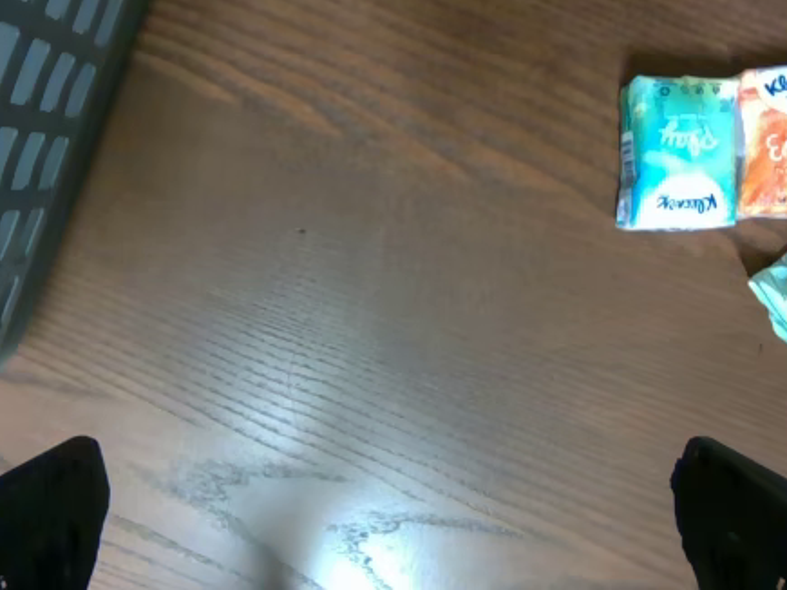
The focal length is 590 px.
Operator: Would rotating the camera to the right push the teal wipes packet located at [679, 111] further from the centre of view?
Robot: No
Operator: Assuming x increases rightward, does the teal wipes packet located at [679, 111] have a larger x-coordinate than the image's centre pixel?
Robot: Yes
